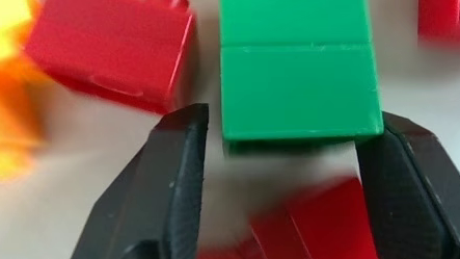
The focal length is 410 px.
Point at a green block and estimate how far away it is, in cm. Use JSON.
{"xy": [298, 65], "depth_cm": 8.6}
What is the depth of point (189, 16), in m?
0.090
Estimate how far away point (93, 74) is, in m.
0.087
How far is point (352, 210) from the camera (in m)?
0.093
